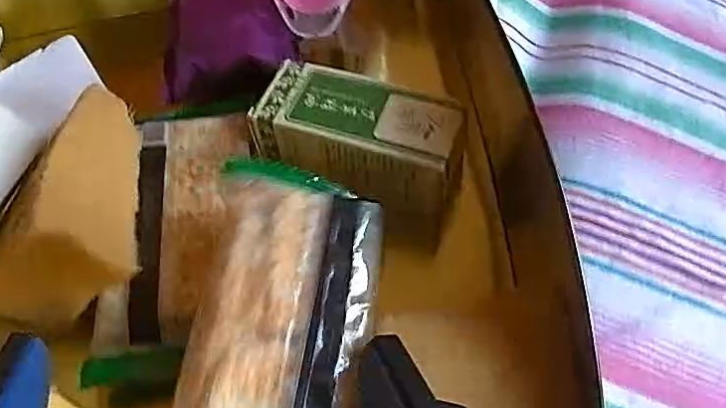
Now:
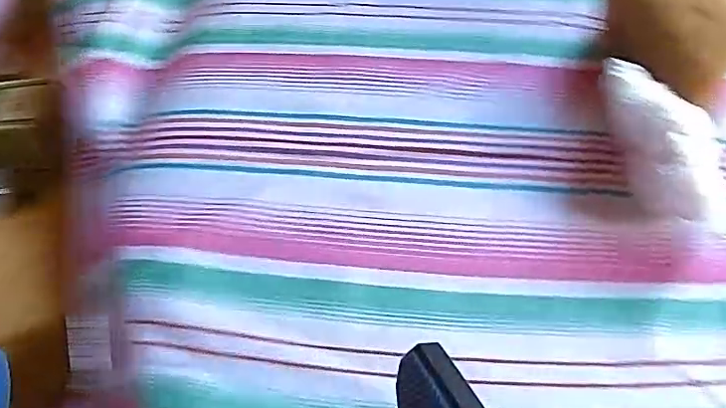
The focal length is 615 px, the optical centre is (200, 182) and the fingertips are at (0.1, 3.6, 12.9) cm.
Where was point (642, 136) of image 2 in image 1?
out of view
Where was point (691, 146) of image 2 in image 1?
out of view
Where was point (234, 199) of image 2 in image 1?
[643, 322]
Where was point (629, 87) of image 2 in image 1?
out of view
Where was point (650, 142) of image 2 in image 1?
out of view
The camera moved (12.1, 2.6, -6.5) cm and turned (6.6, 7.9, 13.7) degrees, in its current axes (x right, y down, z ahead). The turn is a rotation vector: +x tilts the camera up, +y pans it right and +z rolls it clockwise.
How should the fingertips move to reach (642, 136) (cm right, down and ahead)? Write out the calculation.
Match in image 1: out of view, so can't triangulate
Estimated depth ≈ 18.4 cm
Right of the camera ≈ 16.4 cm
Down from the camera ≈ -1.7 cm
Offset = (right, down, depth) − fingertips = (16.4, -1.7, 18.4) − (0.1, 3.6, 12.9) = (16.3, -5.3, 5.5) cm
Between the fingers? no
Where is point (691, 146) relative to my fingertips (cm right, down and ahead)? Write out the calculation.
Match in image 1: out of view, so can't triangulate
Estimated depth ≈ 17.2 cm
Right of the camera ≈ 18.1 cm
Down from the camera ≈ -1.3 cm
Offset = (right, down, depth) − fingertips = (18.1, -1.3, 17.2) − (0.1, 3.6, 12.9) = (18.0, -4.9, 4.3) cm
Between the fingers? no
